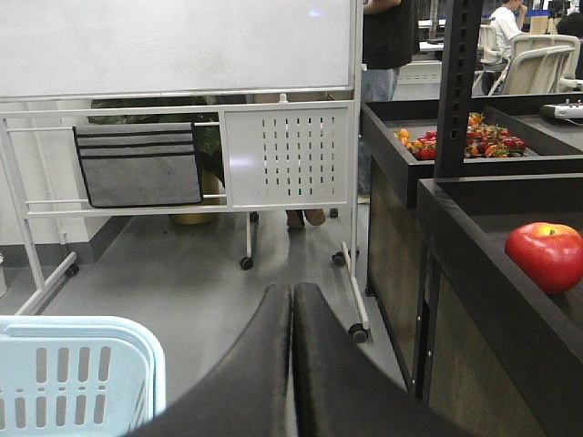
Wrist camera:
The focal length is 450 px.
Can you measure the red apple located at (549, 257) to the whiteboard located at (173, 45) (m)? 1.230
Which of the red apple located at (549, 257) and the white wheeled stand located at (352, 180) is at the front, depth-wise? red apple
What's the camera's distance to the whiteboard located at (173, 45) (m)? 1.418
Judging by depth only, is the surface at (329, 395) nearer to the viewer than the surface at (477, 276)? Yes
